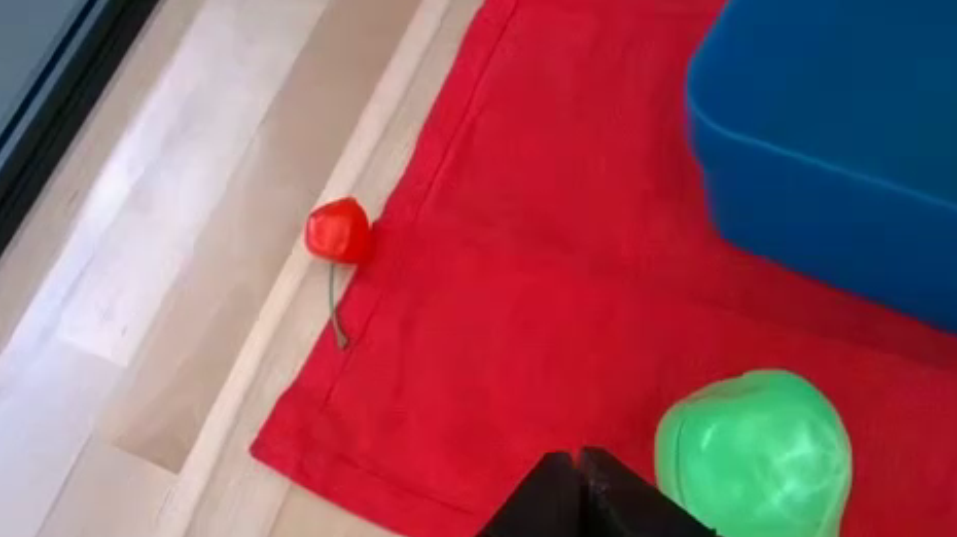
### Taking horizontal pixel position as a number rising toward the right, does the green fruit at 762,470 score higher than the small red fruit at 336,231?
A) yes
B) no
A)

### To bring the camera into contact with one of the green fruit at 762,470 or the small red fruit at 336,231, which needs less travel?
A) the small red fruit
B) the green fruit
B)

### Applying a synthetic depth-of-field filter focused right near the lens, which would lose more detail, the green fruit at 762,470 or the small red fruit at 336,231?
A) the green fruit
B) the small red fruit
B)

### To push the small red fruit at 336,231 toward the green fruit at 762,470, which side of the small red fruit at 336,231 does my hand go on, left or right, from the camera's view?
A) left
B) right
A)

